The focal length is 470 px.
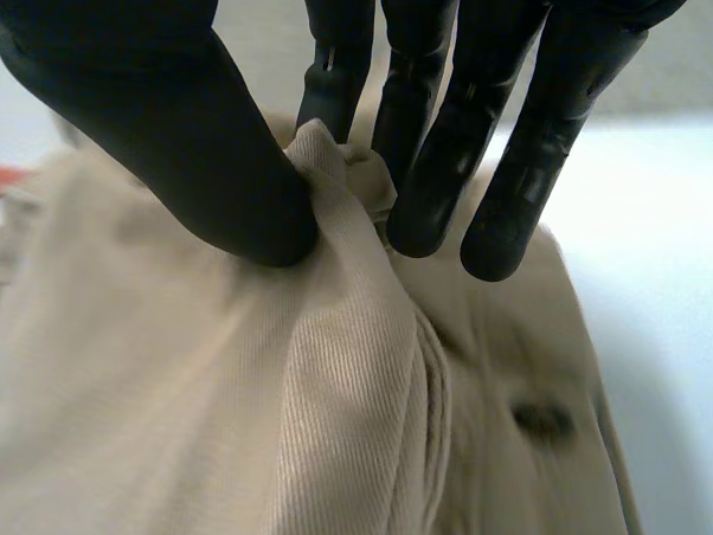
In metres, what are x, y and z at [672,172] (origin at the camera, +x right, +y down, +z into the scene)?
(0.241, -0.073, 0.357)

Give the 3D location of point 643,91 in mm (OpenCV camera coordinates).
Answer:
(299, -183, 486)

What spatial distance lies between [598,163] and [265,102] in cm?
44.8

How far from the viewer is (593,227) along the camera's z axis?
11.31 inches

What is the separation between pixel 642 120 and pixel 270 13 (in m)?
0.46

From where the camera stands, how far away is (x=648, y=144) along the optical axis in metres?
0.43

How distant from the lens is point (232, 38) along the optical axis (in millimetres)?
628

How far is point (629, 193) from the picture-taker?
0.33 m

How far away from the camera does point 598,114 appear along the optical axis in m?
0.51

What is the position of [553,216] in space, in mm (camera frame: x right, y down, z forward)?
(131, -34, 312)

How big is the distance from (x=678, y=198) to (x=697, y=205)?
0.01 metres

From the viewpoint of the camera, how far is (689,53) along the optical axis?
0.46 m

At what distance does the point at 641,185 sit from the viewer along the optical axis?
33.9cm

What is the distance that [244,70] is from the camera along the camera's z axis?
2.113 ft

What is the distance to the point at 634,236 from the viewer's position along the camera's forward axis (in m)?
0.27
